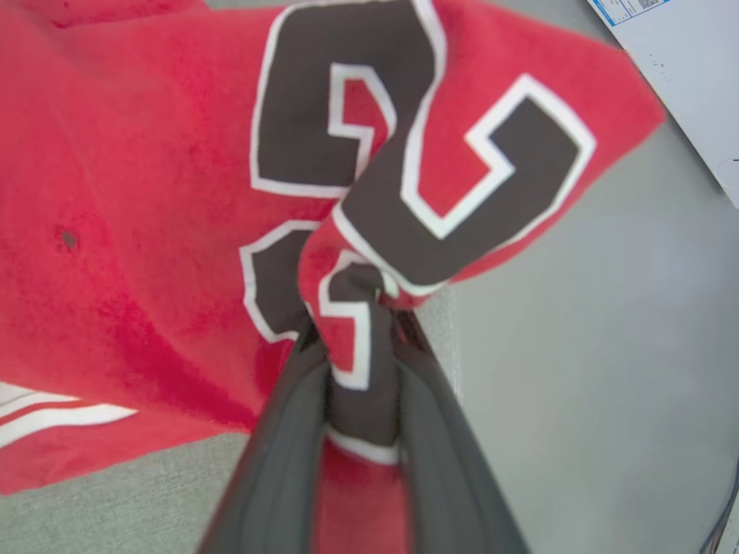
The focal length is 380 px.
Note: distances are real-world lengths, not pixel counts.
measured distance the spot at pixel [26, 526] to the spot at pixel [165, 460]: 2 inches
the spot at pixel [165, 460] camera distance: 6 inches
the spot at pixel [26, 526] distance from lens: 6 inches
the spot at pixel [42, 515] distance to camera: 6 inches
camera range to the spot at pixel [120, 473]: 6 inches
